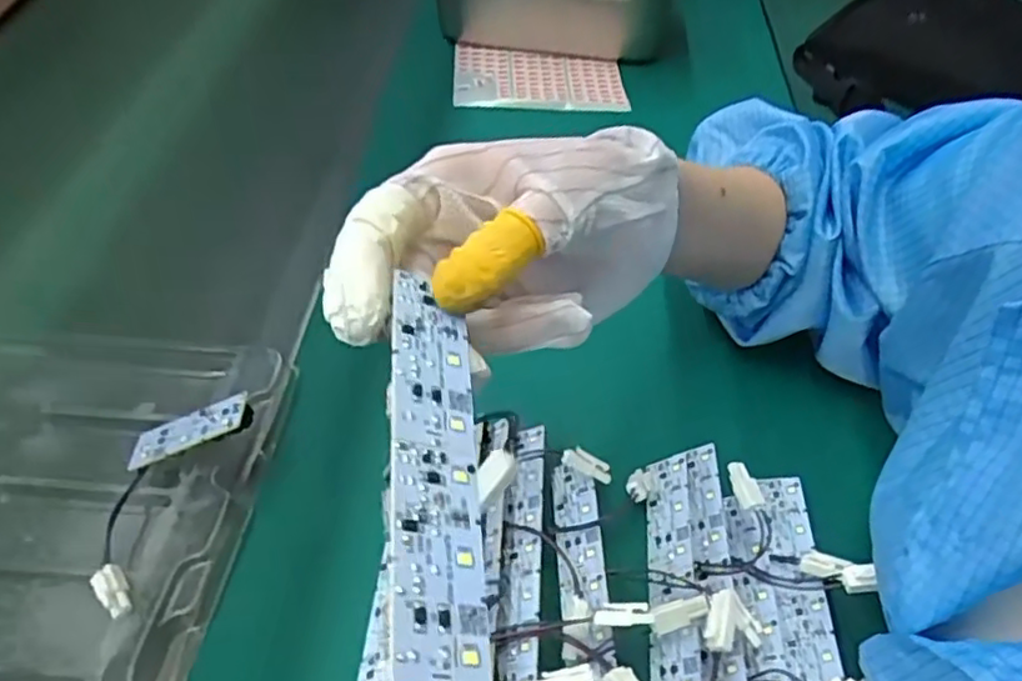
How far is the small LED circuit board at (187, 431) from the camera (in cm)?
36.8
